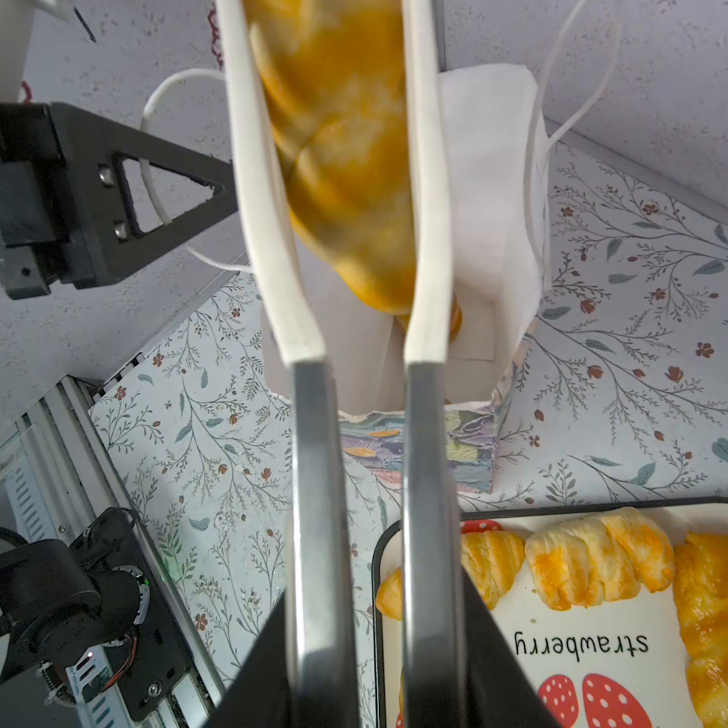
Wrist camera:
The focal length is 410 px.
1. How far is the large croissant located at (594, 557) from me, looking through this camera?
The large croissant located at (594, 557) sits about 32.9 centimeters away.
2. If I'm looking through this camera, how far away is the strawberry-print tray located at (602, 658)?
Approximately 34.2 centimeters.
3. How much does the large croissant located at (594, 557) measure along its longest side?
I'd say 10.9 centimeters.
